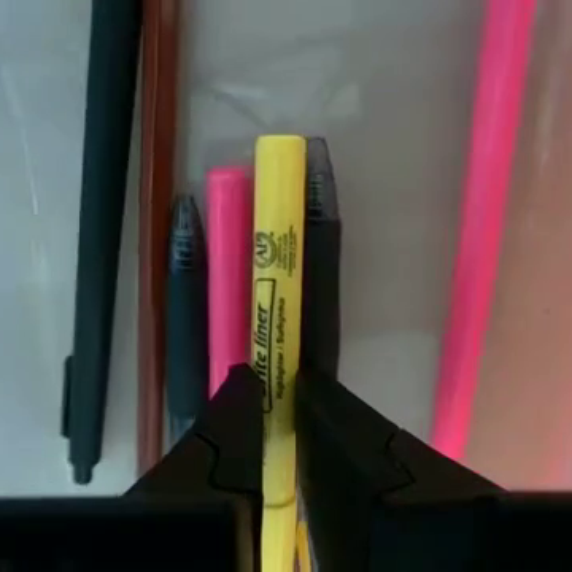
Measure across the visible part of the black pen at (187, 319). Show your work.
True size ≈ 1.1 cm
Endpoints: (166, 319), (207, 319)
Apparent size = 207 − 166 = 41 px
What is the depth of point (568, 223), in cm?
9.7
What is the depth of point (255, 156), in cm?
10.5
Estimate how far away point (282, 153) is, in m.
0.100
